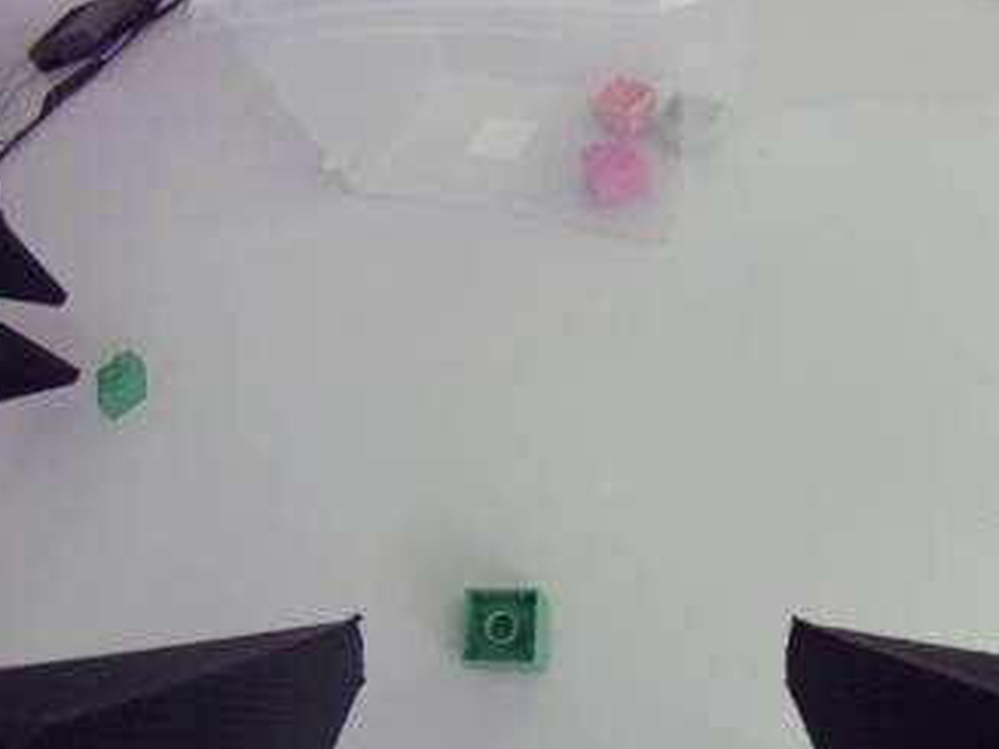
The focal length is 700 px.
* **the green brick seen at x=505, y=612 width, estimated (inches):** 1.4
